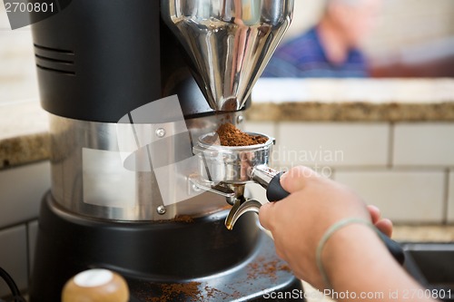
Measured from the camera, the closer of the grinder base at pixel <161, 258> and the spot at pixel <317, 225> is the spot at pixel <317, 225>.
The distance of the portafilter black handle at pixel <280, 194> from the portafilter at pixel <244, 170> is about 5.0 cm.
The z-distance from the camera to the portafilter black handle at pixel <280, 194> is 74.4 cm.
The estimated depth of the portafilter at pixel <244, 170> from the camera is 78.2 cm.
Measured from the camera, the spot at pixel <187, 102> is 82.5 cm away.
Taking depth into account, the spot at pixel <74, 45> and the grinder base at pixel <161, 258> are 20.3 cm apart.
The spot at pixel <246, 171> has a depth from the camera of 78.3 cm.
